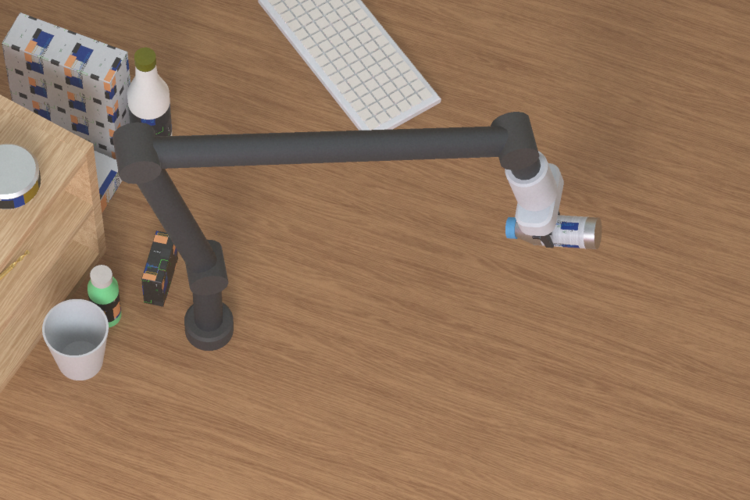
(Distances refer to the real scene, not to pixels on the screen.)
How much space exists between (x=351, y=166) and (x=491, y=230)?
0.23m

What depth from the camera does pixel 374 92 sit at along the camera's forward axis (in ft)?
11.87

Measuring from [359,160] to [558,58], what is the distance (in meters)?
0.69

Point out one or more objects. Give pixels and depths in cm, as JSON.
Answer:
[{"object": "bottle", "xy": [105, 293], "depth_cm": 335.1}]

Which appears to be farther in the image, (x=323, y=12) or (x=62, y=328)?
(x=323, y=12)

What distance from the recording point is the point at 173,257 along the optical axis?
343.8cm

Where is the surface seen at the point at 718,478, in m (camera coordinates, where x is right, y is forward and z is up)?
(0.473, 3.347, -0.315)

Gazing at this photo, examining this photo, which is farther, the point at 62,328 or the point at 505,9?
the point at 505,9

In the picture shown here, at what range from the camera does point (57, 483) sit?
3.31 m

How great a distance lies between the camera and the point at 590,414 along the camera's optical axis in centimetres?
338.8

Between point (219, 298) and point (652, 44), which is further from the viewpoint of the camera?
point (652, 44)

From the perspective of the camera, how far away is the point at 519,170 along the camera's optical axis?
3.19 metres

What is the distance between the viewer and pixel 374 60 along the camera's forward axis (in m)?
3.65

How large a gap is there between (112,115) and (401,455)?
63.5 centimetres

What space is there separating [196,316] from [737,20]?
0.98m

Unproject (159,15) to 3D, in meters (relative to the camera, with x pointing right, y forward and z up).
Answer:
(-0.327, 3.695, 0.357)

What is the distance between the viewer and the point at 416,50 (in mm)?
3679

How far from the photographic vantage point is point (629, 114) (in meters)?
3.63
